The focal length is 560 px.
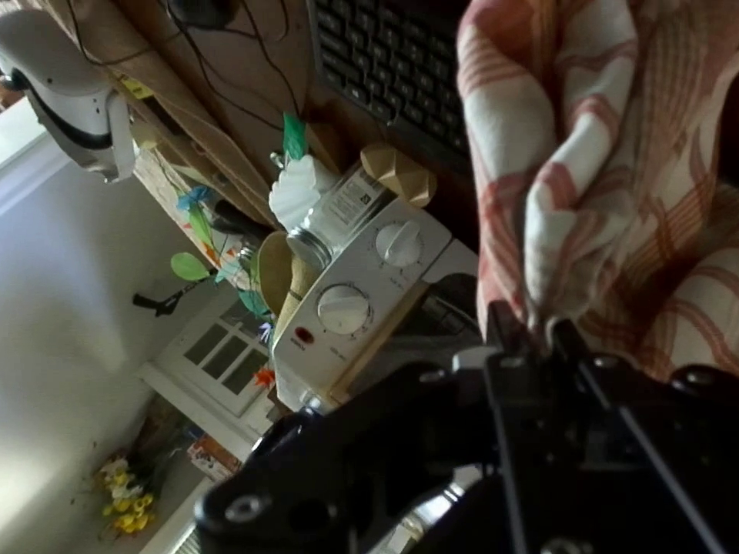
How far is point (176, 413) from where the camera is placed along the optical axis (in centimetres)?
268.0

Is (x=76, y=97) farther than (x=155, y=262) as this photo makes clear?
No

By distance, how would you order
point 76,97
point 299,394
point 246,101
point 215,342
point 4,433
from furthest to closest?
point 215,342
point 4,433
point 76,97
point 246,101
point 299,394

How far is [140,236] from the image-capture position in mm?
2182

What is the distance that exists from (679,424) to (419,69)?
31.6 centimetres

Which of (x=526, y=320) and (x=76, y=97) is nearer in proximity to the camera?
(x=526, y=320)

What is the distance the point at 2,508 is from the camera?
2.296 m

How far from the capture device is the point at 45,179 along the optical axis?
1834 mm

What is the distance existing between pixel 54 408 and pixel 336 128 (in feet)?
7.155

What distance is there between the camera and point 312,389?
43.7 cm

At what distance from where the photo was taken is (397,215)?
0.489 metres

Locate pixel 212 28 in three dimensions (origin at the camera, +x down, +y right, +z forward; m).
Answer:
(-0.218, -0.136, 0.512)

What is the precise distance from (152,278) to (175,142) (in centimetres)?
165.4

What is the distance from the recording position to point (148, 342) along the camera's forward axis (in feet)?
8.056

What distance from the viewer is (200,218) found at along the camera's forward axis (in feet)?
2.922

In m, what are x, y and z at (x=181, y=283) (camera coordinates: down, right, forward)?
(0.027, -0.777, 2.433)

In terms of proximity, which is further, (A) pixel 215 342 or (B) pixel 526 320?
(A) pixel 215 342

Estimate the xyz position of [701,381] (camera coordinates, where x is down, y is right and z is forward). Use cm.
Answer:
(2.2, 7.0, 11.3)

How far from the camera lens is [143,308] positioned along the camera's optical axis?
234.7 cm

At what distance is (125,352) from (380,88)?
2.259 meters

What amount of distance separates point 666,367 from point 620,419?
8.9 centimetres

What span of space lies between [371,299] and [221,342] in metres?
2.154

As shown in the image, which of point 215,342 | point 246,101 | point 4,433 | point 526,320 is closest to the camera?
point 526,320
